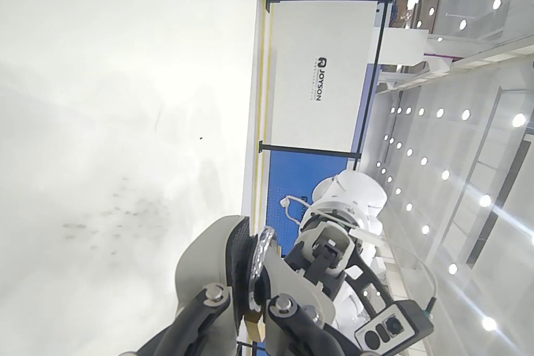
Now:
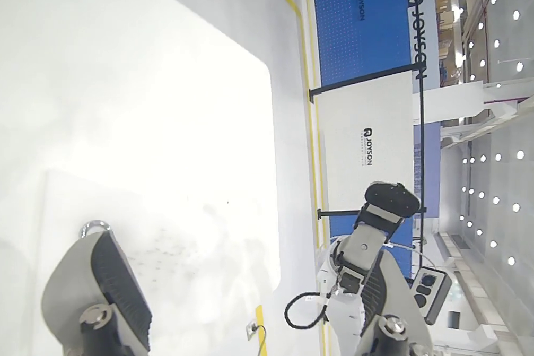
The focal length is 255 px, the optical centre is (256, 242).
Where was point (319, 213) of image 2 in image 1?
[260, 146]
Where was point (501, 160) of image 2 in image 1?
[423, 115]
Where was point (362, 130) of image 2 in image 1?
[317, 58]
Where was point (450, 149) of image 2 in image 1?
[383, 95]
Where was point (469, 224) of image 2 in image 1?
[383, 170]
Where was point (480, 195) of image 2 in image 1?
[398, 145]
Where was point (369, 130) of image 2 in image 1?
[323, 60]
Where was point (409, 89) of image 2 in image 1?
[370, 22]
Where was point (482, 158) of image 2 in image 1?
[408, 110]
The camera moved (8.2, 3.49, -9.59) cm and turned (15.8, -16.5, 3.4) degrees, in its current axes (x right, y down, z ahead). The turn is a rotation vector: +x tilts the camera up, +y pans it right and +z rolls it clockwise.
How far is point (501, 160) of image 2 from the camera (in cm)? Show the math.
Same point in image 1: (423, 115)
Lens distortion: too large to triangulate
Depth by eye ≈ 661.4 cm
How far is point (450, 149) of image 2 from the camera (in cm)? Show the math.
Same point in image 1: (383, 95)
Lens distortion: too large to triangulate
Depth by eye ≈ 762.9 cm
